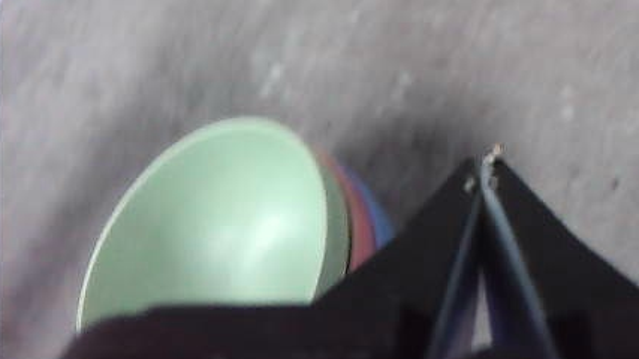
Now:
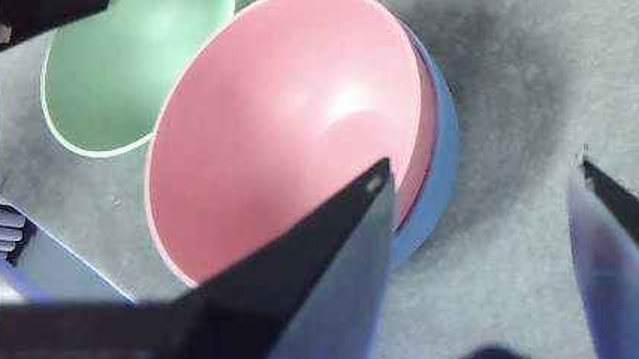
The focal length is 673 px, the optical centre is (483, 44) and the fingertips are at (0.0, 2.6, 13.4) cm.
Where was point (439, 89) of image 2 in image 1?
[378, 228]
